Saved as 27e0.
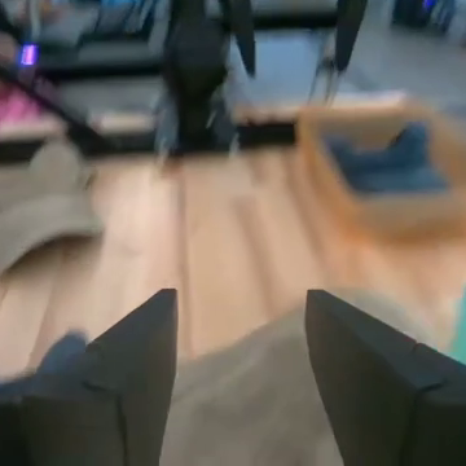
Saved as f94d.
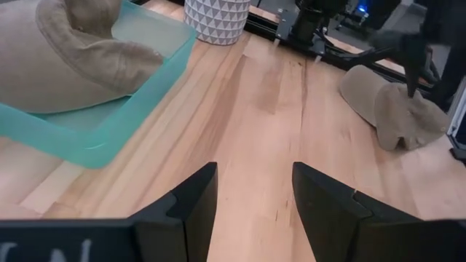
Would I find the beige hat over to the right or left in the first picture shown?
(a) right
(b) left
b
